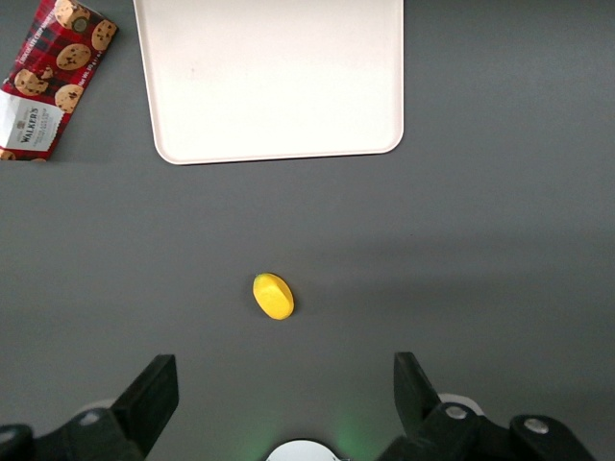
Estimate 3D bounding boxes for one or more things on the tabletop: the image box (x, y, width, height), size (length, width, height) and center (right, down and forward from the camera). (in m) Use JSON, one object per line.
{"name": "yellow oval object", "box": [253, 273, 41, 47], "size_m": [0.080, 0.053, 0.034], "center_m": [-0.054, 0.104, 0.610]}

